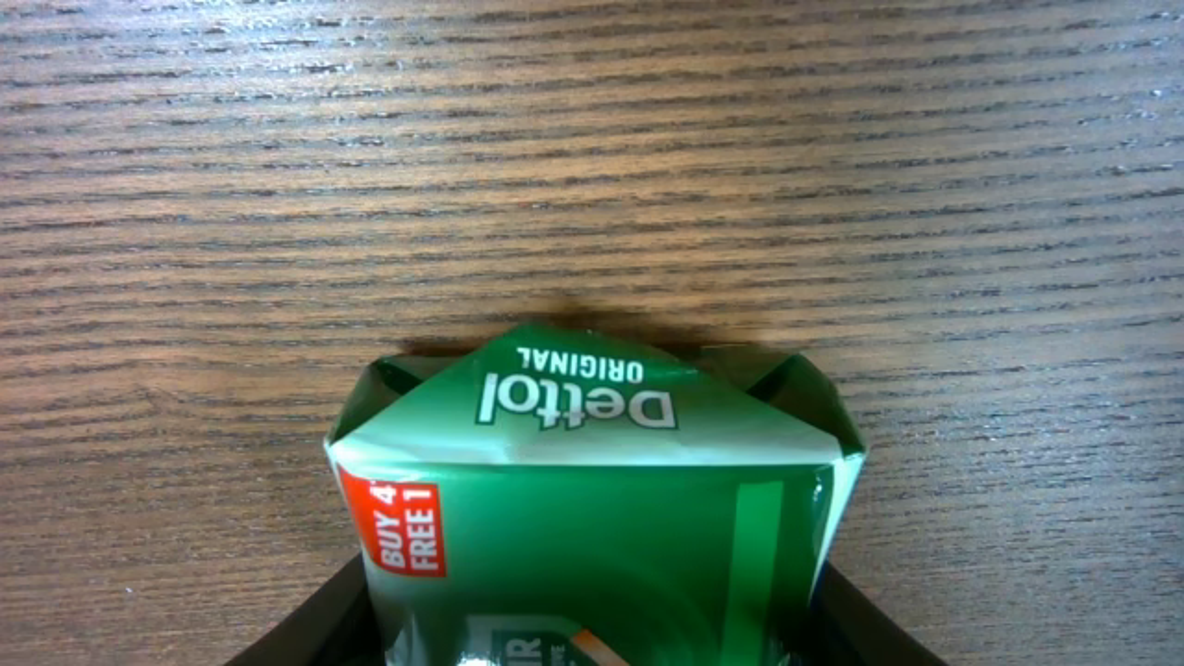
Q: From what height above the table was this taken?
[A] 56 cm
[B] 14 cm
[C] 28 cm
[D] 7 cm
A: D
